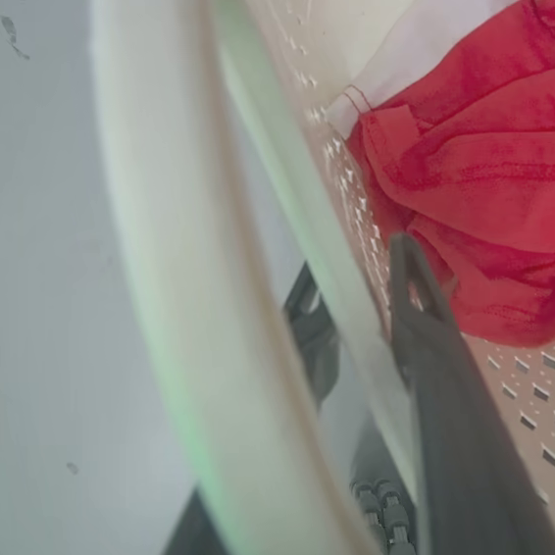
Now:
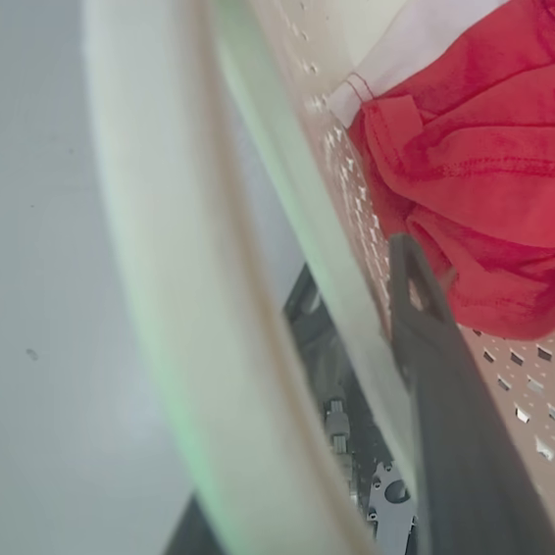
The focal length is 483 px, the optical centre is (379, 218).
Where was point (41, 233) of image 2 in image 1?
[94, 349]
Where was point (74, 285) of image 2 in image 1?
[128, 404]
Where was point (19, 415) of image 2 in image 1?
[71, 540]
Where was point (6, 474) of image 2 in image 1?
out of view
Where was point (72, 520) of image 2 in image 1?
out of view
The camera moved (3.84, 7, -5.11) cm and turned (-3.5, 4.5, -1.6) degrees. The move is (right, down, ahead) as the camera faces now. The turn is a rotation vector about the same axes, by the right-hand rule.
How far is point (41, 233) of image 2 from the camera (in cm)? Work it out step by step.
In image 1: (94, 349)
Lens distortion: small
Without the rotation = (94, 349) rotated by (3.5, -4.5, 1.6) degrees = (42, 315)
Disparity in y = 315 - 233 = 82 px
Pixels from centre = 315 - 218 = 97 px
Depth = (focal length * move down - pixels from centre * move ahead) / disparity = (483 * 7 - 97 * (-5.11)) / 82 = (3381 - (-495.67)) / 82 = 3876.67 / 82 = 47.3 cm
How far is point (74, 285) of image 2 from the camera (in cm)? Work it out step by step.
In image 1: (128, 404)
Lens distortion: small
Without the rotation = (128, 404) rotated by (3.5, -4.5, 1.6) degrees = (79, 371)
Disparity in y = 371 - 285 = 86 px
Pixels from centre = 371 - 218 = 153 px
Depth = (focal length * move down - pixels from centre * move ahead) / disparity = (483 * 7 - 153 * (-5.11)) / 86 = (3381 - (-781.83)) / 86 = 4162.83 / 86 = 48.4 cm
